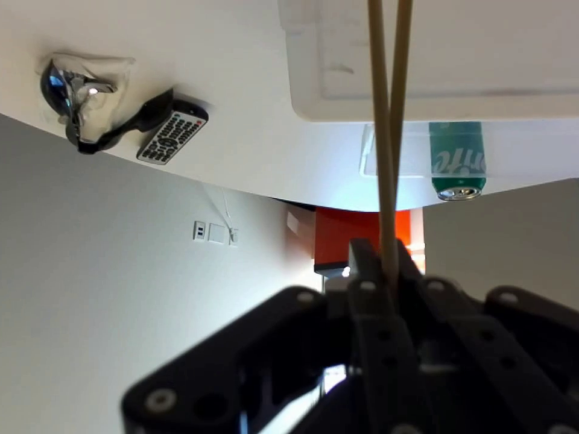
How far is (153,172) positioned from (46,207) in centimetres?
63.3

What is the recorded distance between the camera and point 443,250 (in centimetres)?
199.8

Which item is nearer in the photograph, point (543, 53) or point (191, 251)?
point (543, 53)

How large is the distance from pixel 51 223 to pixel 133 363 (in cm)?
79.3

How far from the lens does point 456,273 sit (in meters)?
1.934

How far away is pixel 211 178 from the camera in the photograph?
0.876m

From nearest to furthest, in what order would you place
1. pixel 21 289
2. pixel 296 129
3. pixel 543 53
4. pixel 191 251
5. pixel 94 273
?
pixel 543 53 → pixel 296 129 → pixel 21 289 → pixel 94 273 → pixel 191 251

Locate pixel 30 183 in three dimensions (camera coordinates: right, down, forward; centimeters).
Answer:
(-113.9, -14.7, 196.1)

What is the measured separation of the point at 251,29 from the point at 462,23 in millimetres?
226

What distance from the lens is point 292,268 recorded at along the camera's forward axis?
3340 mm

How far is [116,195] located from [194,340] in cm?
92.8

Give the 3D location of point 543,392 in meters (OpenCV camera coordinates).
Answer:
(0.045, 0.031, 0.077)

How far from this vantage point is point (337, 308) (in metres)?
0.125

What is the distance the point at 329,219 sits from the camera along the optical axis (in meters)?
3.158

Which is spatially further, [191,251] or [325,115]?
[191,251]

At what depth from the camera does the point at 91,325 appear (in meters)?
2.090

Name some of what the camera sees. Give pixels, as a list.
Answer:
- sticks (384,120)

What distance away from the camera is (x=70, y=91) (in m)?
0.554
